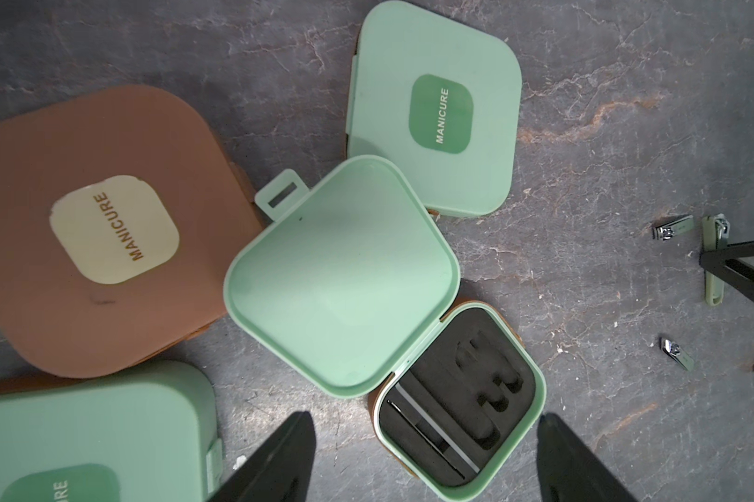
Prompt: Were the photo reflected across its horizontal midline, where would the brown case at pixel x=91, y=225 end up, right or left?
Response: left

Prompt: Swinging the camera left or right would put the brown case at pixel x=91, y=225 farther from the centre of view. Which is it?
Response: right

